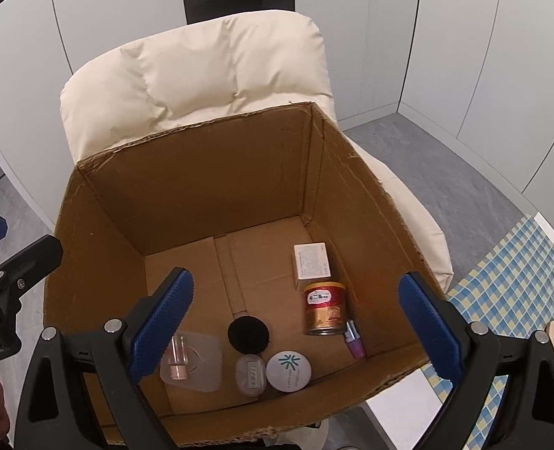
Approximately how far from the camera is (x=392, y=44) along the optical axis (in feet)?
3.129

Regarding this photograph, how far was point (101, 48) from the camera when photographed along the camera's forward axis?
0.472 metres

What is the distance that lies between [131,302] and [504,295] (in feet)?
1.829

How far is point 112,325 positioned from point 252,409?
9.31 inches

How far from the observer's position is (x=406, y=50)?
1.019 metres

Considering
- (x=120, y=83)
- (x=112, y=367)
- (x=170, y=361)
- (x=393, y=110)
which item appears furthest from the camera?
(x=393, y=110)

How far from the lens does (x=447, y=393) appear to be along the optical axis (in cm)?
22.5

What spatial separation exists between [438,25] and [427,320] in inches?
55.60

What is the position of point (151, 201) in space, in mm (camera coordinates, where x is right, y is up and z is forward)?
(-166, 28, 313)

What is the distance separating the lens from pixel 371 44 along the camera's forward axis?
2.987 ft

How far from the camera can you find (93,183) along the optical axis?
0.256 meters

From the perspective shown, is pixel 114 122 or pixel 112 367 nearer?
pixel 112 367

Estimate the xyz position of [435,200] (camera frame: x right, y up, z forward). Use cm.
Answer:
(68.7, 9.4, 97.4)

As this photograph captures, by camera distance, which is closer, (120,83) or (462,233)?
(120,83)

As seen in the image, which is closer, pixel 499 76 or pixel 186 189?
pixel 186 189

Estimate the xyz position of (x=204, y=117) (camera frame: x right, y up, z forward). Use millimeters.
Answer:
(-138, 196, 441)

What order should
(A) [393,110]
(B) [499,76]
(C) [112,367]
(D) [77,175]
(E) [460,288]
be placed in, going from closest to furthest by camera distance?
(C) [112,367], (D) [77,175], (E) [460,288], (B) [499,76], (A) [393,110]

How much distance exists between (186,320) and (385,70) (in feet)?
4.466

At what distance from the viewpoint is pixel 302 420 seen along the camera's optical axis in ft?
0.400

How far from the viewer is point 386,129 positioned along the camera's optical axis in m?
1.269

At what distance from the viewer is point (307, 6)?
0.667 meters

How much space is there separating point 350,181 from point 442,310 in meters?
0.200

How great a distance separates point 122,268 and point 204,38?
1.308 ft
